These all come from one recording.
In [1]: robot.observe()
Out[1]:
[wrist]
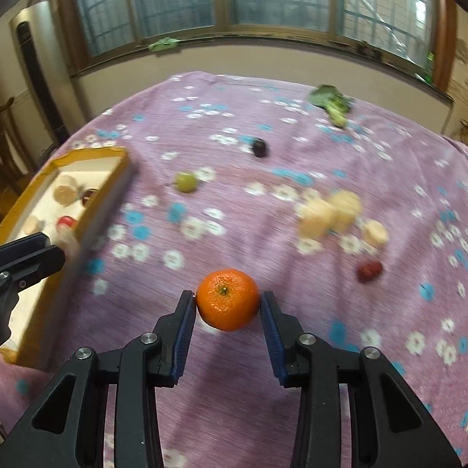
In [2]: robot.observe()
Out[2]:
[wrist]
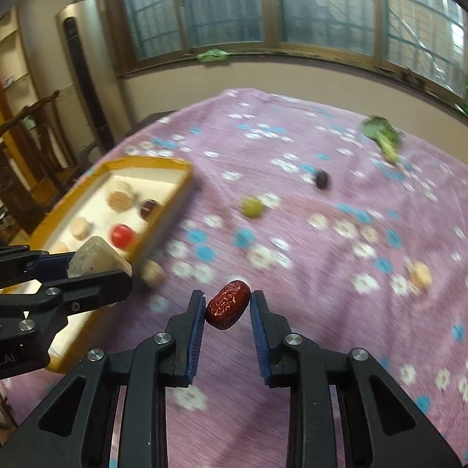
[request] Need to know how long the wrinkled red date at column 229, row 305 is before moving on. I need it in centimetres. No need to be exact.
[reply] 3
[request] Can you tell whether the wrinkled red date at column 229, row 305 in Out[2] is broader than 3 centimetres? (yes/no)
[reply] no
